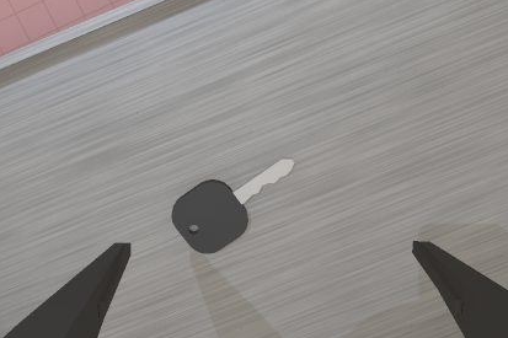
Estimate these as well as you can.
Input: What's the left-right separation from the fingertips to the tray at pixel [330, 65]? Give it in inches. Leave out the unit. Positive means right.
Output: 1.0
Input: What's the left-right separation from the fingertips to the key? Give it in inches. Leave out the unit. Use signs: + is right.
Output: -0.7
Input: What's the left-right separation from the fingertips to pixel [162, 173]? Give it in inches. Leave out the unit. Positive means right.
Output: -1.5
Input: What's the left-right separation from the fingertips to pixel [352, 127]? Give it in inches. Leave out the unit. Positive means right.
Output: 1.3
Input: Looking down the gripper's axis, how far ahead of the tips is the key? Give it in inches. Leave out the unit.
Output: 1.6
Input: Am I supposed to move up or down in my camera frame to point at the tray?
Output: up
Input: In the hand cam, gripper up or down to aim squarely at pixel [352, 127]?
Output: up
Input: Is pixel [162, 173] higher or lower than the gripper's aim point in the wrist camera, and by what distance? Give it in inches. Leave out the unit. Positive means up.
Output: 0.3
